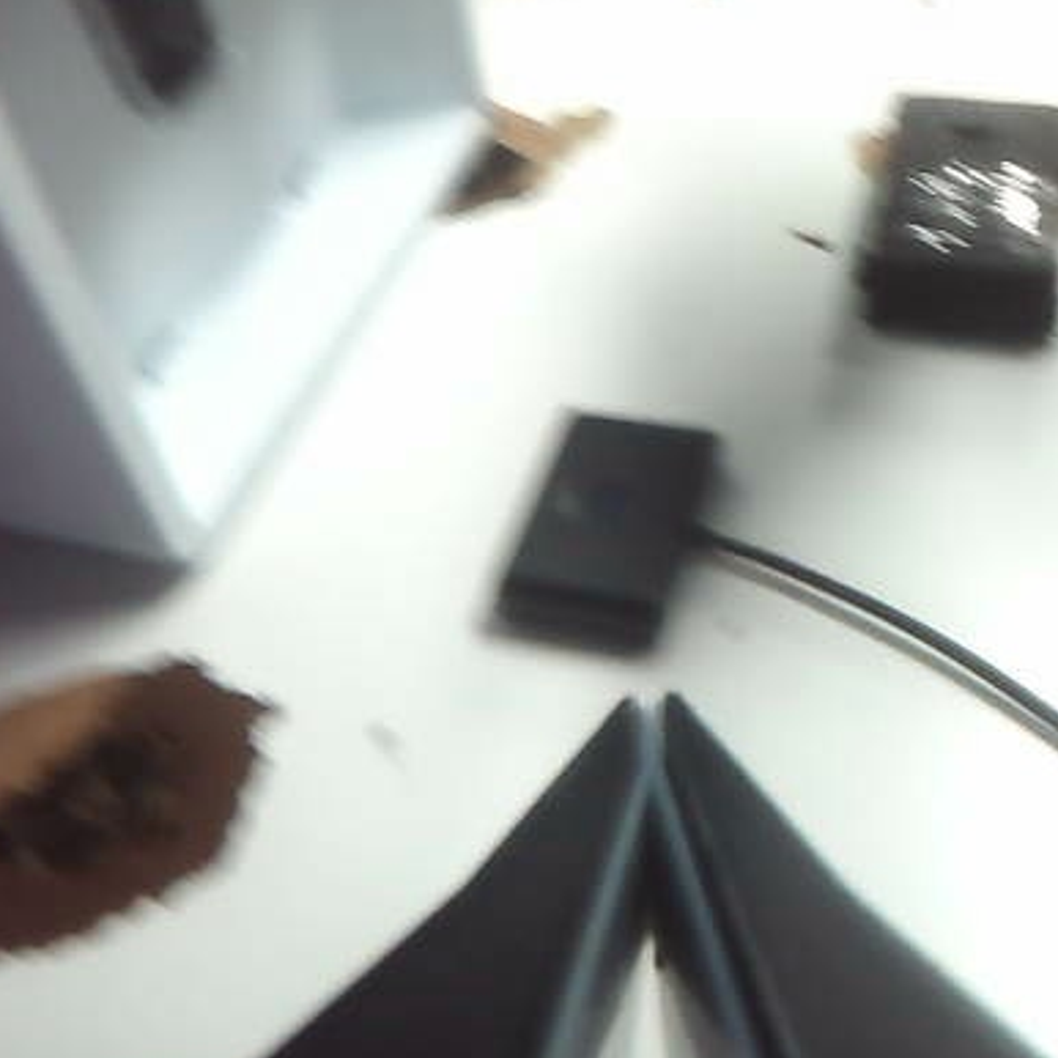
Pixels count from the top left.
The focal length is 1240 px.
Looking through the camera, the black USB adpator box @ (x=604, y=546) is about 34.4 cm away.
From the image, the width of the black USB adpator box @ (x=604, y=546) is estimated at 4.5 cm.
The real-world length of the black USB adpator box @ (x=604, y=546) comes to approximately 6.7 cm.
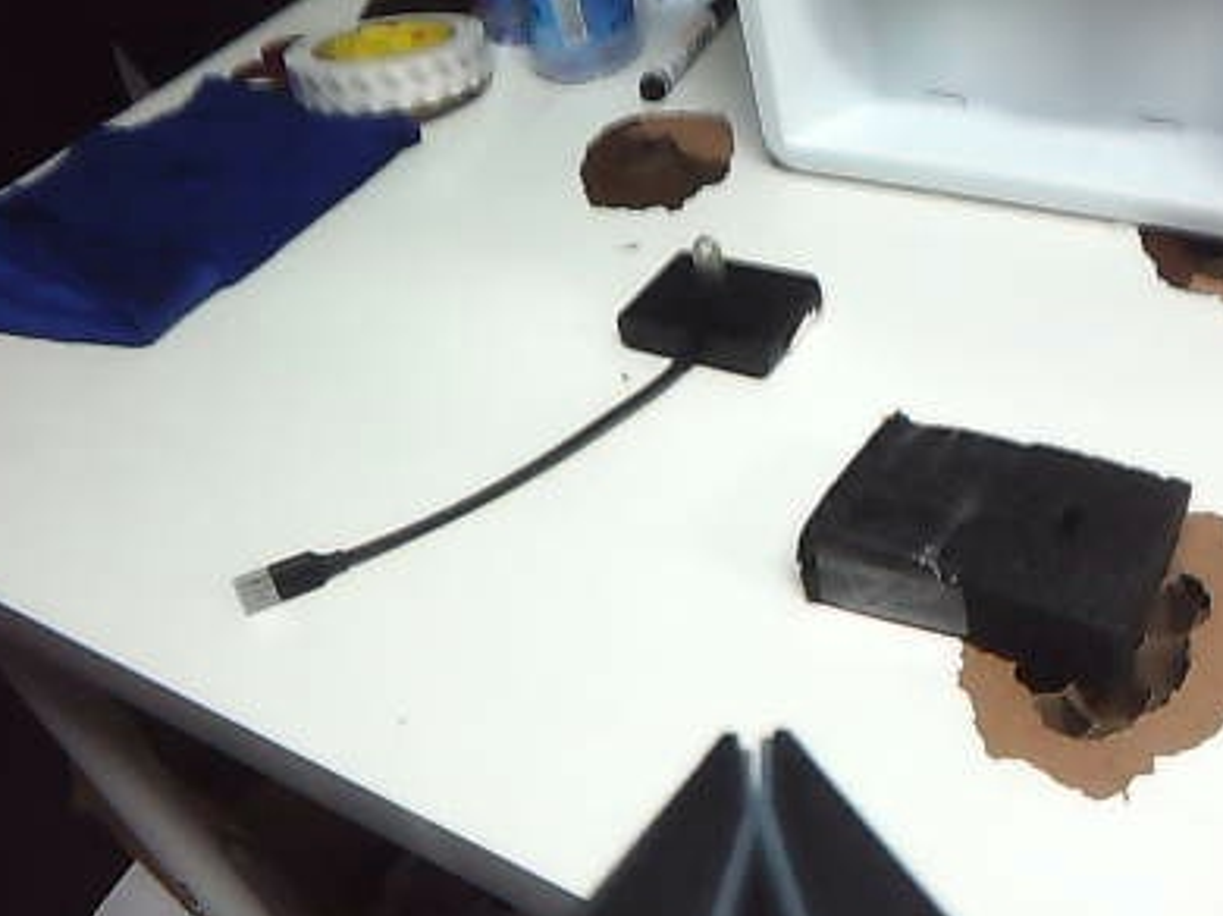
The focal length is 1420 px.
Looking through the camera, the blue cloth is about 75.8 cm away.
The real-world length of the tape roll @ (x=421, y=61) comes to approximately 11.2 cm.
